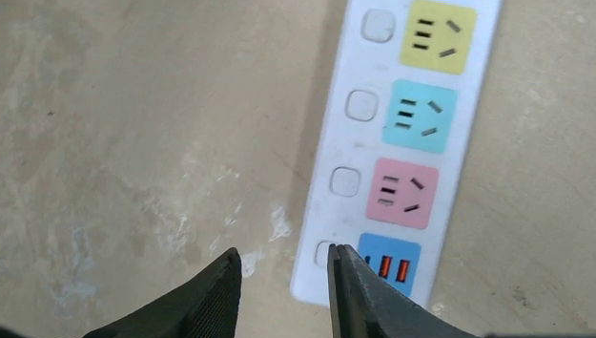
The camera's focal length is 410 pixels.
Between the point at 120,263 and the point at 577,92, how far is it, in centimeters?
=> About 30.4 cm apart.
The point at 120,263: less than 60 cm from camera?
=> Yes
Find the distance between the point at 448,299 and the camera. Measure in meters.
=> Estimated at 0.250 m.
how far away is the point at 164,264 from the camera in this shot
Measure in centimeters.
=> Its depth is about 27.0 cm.
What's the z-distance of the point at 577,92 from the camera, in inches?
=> The point at 577,92 sits about 9.2 in away.
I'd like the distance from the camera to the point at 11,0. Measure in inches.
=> Around 10.7 in.
